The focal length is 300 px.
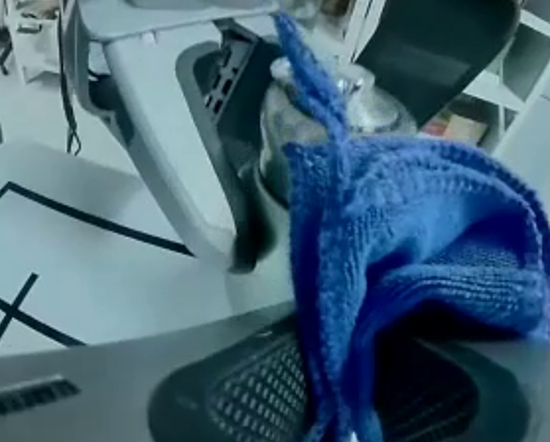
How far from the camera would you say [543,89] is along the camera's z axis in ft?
3.306

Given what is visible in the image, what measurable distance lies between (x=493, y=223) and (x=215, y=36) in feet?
0.446

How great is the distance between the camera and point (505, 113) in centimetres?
121.5

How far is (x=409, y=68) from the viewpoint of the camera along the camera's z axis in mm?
517

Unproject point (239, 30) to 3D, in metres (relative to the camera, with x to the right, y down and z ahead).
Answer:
(-0.022, -0.093, 0.133)

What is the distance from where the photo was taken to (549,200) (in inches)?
61.85

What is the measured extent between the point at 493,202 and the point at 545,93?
1.750 meters

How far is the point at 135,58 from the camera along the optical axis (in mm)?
100

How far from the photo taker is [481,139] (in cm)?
140.9

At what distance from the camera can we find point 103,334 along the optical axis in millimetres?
170

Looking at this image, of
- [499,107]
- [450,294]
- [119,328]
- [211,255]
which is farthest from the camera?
[499,107]

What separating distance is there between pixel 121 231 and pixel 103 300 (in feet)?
0.168

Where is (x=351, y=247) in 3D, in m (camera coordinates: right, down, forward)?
(0.019, 0.007, 0.075)

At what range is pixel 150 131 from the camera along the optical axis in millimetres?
95

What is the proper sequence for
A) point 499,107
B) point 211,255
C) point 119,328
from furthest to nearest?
point 499,107, point 119,328, point 211,255

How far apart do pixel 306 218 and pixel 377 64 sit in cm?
71.6

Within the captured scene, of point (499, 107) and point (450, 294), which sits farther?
point (499, 107)

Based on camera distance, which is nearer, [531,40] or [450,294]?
[450,294]

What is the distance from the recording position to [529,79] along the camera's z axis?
3.379 feet

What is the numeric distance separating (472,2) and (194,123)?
0.551 m

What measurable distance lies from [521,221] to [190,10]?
0.157m

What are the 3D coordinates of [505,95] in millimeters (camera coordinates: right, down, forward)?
(1143, -599, 1116)

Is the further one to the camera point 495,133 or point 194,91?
point 495,133
